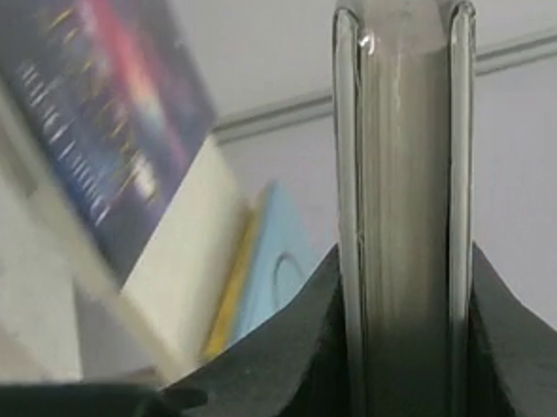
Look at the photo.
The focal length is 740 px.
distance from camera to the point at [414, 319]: 9.7 cm.
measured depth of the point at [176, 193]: 47.4 cm.
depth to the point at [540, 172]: 87.2 cm.
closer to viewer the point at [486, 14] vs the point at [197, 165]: The point at [197, 165].
